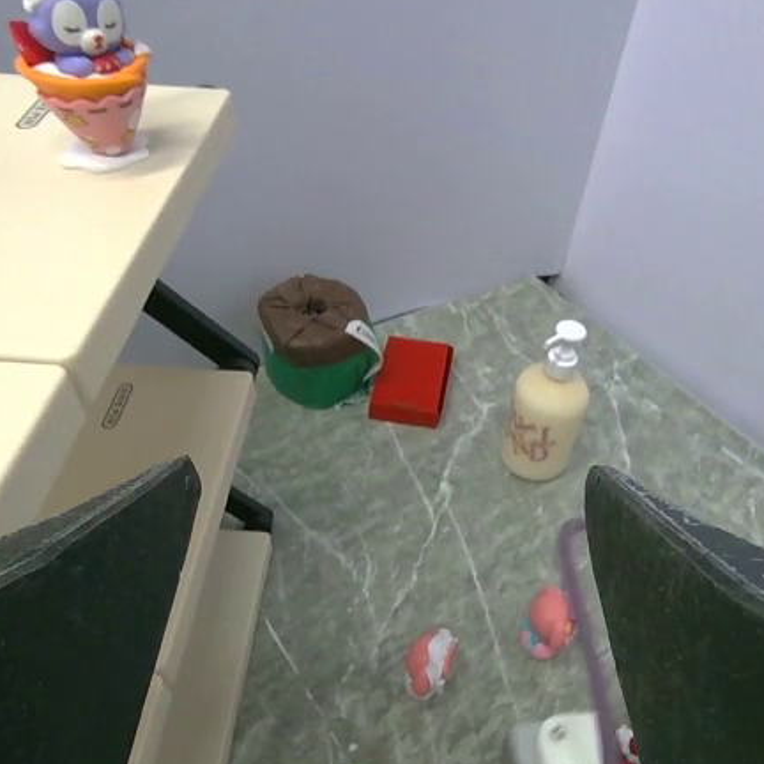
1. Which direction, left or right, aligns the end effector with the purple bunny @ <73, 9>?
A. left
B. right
A.
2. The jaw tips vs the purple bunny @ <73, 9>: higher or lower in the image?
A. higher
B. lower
B.
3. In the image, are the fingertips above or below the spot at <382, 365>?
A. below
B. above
A.
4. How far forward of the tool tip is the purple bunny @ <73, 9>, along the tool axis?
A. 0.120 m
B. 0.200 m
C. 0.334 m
B.
